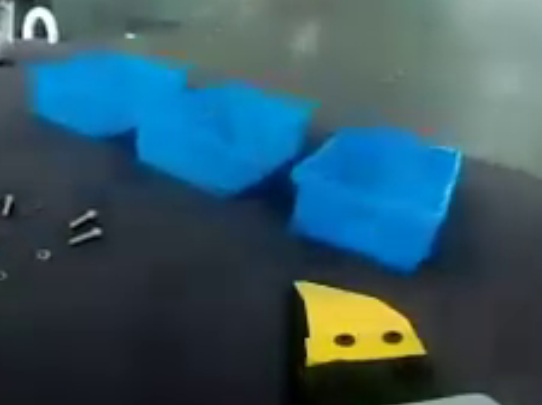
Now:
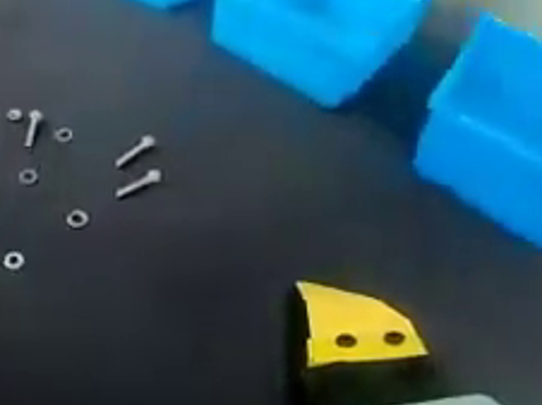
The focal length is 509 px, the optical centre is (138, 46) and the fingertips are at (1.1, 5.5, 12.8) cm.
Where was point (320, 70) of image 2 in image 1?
[220, 171]
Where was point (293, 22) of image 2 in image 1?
[198, 139]
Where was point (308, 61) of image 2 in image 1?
[211, 165]
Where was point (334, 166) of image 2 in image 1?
[235, 234]
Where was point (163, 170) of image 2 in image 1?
[104, 229]
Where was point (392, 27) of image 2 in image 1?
[277, 138]
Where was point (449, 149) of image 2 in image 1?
[320, 208]
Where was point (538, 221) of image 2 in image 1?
[400, 253]
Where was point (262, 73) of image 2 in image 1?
[176, 178]
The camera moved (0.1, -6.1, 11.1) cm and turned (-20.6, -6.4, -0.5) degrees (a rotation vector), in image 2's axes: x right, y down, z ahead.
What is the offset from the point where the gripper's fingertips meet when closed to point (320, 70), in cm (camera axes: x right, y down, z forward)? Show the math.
In image 1: (220, 171)
Lens distortion: small
Corrected for the turn = (220, 171) rotated by (20.6, 6.4, 0.5) degrees = (277, -13)
Shift in y = -13 − 70 = -83 px
Pixels from centre = -13 − 46 = -59 px
Depth = (focal length × move down − pixels from centre × move ahead) / shift = (509 × (-6.1) − (-59) × 11.1) / (-83) = (-3104.9 − (-654.9)) / (-83) = -2450 / (-83) = 29.5 cm
Right of the camera ≈ 11.0 cm
Down from the camera ≈ 1.4 cm
From the fingertips = (right, down, depth) − fingertips = (11.0, 1.4, 29.5) − (1.1, 5.5, 12.8) = (9.9, -4.1, 16.7) cm
Between the fingers? no
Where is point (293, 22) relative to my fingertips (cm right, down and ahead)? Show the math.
In image 1: (198, 139)
Lens distortion: small
Corrected for the turn = (198, 139) rotated by (20.6, 6.4, 0.5) degrees = (257, -45)
Shift in y = -45 − 22 = -67 px
Pixels from centre = -45 − 46 = -91 px
Depth = (focal length × move down − pixels from centre × move ahead) / shift = (509 × (-6.1) − (-91) × 11.1) / (-67) = (-3104.9 − (-1010.1)) / (-67) = -2094.8 / (-67) = 31.3 cm
Right of the camera ≈ 9.8 cm
Down from the camera ≈ -1.5 cm
From the fingertips = (right, down, depth) − fingertips = (9.8, -1.5, 31.3) − (1.1, 5.5, 12.8) = (8.7, -7.0, 18.5) cm
Between the fingers? no
